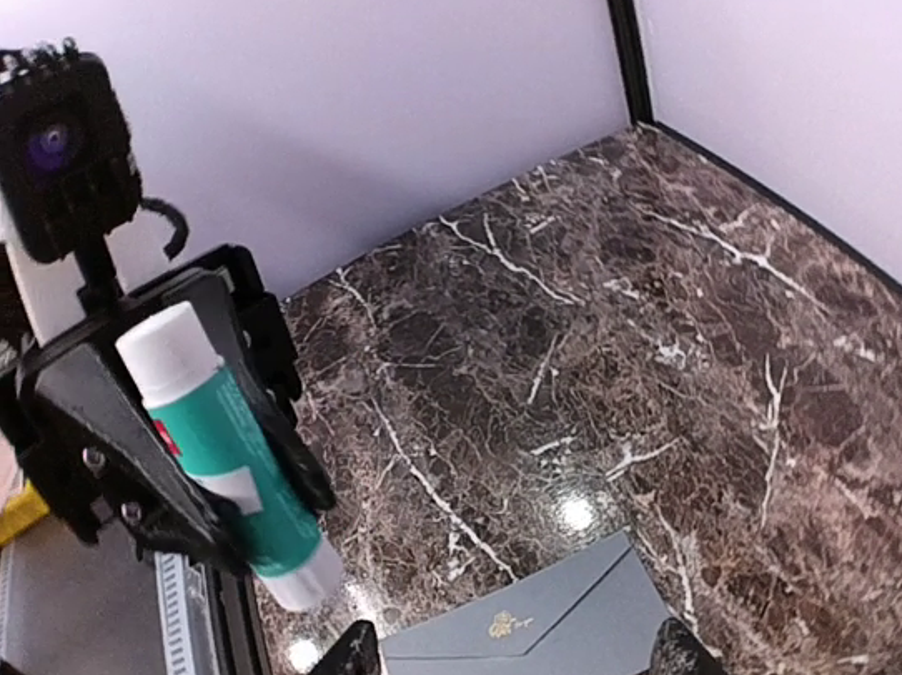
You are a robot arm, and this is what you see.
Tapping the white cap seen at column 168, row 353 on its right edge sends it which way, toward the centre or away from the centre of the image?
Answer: away from the centre
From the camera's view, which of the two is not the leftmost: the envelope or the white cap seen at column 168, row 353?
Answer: the envelope
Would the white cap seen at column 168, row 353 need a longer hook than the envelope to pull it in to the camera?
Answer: no
